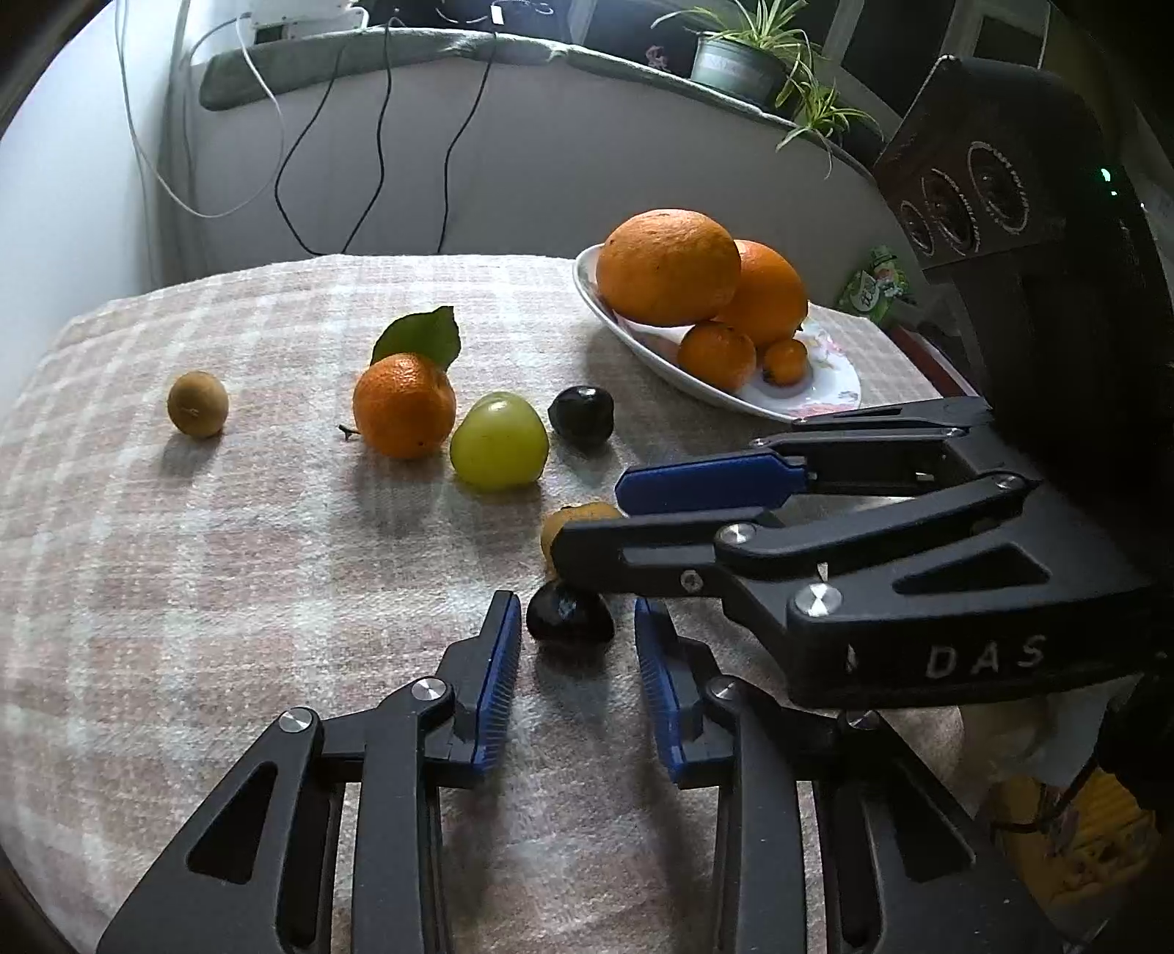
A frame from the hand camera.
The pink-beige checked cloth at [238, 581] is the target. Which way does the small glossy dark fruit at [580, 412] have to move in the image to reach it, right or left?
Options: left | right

left

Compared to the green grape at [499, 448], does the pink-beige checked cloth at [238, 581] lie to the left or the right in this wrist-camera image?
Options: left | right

left

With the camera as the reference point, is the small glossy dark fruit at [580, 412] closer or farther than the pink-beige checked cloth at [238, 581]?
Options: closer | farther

farther

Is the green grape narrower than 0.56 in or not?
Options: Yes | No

No

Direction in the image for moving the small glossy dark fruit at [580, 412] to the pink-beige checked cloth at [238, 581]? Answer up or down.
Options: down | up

down

